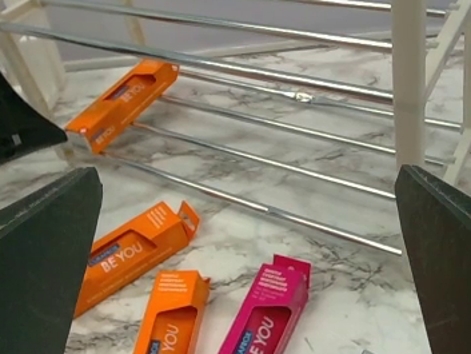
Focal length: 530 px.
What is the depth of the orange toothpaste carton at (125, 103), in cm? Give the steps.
Physical size: about 4.7 cm
Edges: (111, 87), (137, 116)
Size in pixels = sqrt((137 - 111)^2 + (116 - 87)^2) = 39 px
Depth = focal length * physical size / size in pixels = 530 * 4.7 / 39 = 63.9 cm
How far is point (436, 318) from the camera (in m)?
0.114
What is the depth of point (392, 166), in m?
0.554
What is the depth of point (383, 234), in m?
0.489
